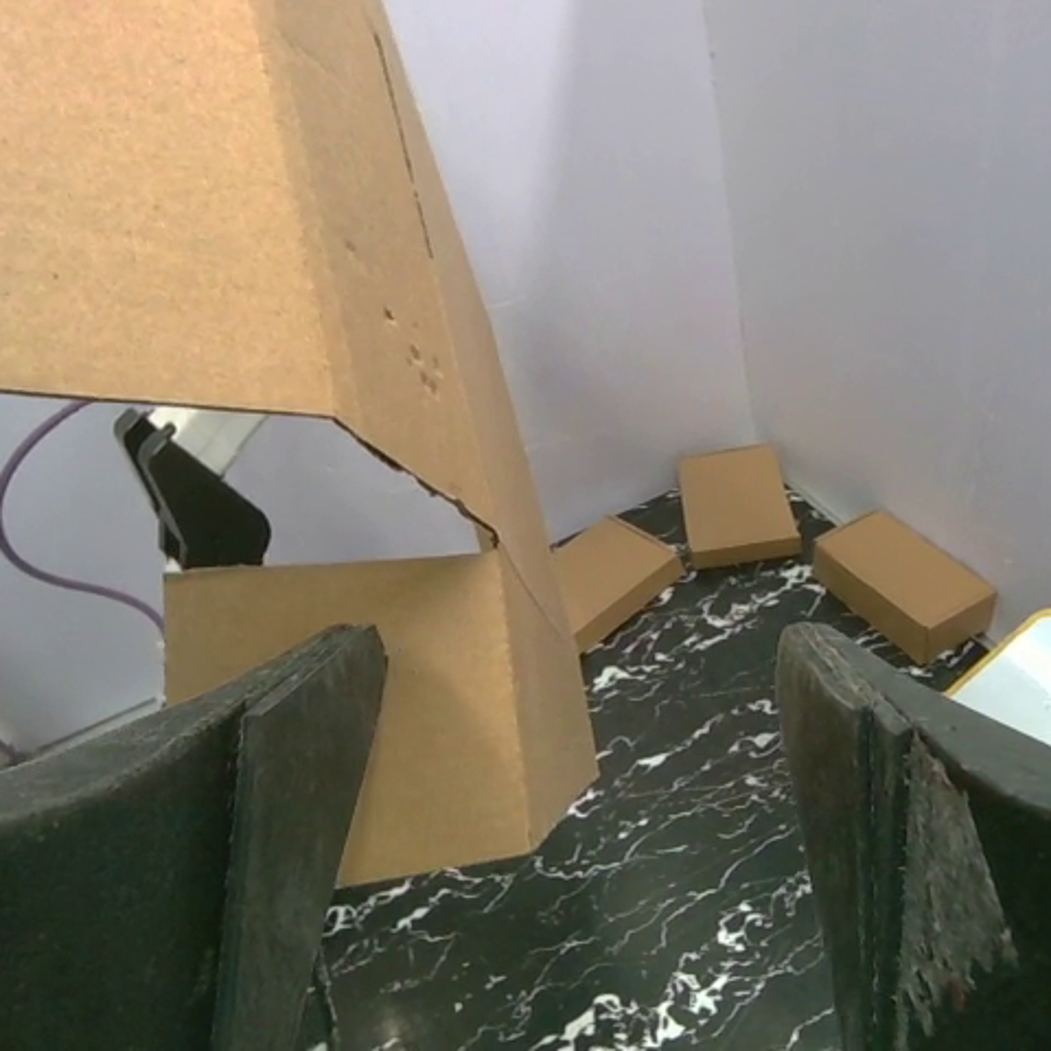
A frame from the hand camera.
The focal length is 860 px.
In comparison with the box seen at (907,585), is the edge-on cardboard seen at (614,568) positioned left or right in the photo? Left.
Is the box seen at (907,585) too wide for gripper fingers that max out at 230 mm? Answer yes or no. No.
